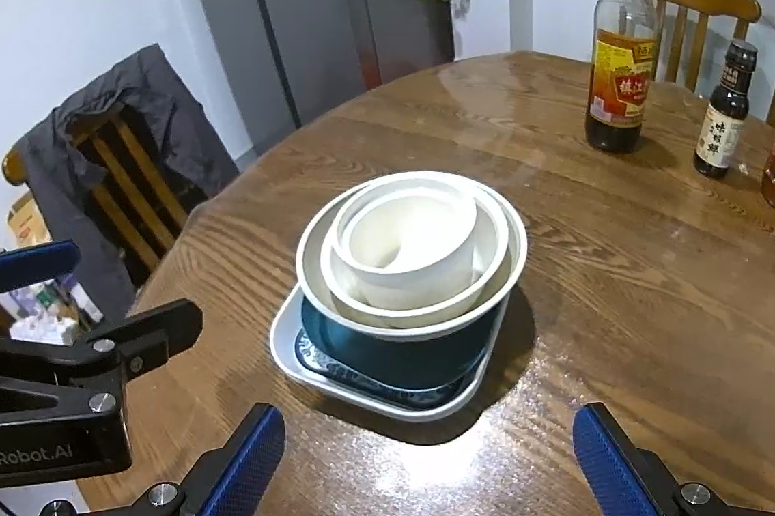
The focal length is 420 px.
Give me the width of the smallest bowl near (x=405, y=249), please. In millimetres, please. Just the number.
80
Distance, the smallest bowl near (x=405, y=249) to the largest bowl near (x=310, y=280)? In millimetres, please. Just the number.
63
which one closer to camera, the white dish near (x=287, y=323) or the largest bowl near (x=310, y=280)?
largest bowl
